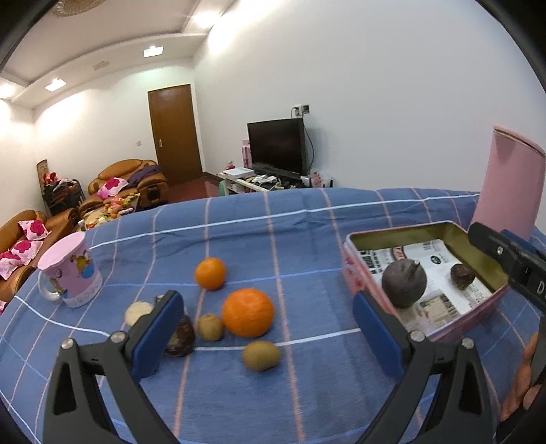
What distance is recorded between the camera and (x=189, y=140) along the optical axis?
384.9cm

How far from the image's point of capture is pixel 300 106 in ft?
4.735

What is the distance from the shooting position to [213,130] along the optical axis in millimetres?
3204

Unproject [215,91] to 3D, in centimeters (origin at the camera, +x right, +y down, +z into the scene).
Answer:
(-80.9, -224.5, 266.9)

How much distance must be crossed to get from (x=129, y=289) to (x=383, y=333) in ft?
0.963

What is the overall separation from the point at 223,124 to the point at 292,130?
180.4 cm

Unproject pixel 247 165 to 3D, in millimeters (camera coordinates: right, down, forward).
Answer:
(-220, -777, 2297)

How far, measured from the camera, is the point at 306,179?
1428 millimetres

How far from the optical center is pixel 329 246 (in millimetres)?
273

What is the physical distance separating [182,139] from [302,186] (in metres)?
3.426

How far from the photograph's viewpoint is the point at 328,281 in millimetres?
233

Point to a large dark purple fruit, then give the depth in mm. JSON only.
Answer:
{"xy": [403, 283], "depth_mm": 161}

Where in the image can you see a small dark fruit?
[461, 276]

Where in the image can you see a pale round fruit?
(137,311)

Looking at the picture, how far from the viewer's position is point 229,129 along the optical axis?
2687mm

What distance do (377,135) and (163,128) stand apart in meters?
3.933

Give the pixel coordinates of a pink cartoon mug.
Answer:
[70,270]

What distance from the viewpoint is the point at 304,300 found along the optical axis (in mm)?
212

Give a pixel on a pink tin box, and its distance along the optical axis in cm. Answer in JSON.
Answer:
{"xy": [351, 270], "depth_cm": 20.8}

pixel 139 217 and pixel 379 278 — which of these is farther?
pixel 139 217

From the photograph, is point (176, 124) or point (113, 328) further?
point (176, 124)

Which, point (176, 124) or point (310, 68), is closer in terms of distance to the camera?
point (310, 68)
